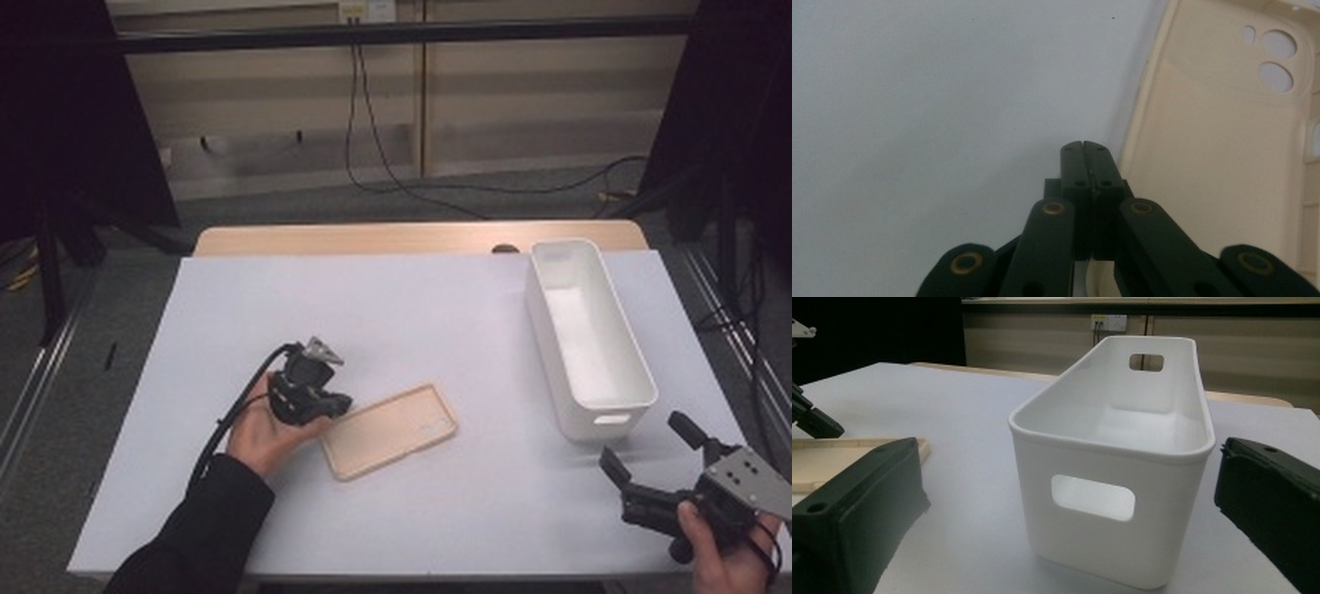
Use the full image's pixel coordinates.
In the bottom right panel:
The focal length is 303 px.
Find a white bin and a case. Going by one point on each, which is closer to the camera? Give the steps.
White bin: pixel (1114, 449), depth ≈ 12.8 cm
Case: pixel (809, 461), depth ≈ 31.3 cm
Depths: 12.8 < 31.3
Answer: white bin
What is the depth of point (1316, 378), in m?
1.25
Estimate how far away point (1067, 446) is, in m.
0.14
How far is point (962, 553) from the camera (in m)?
0.20
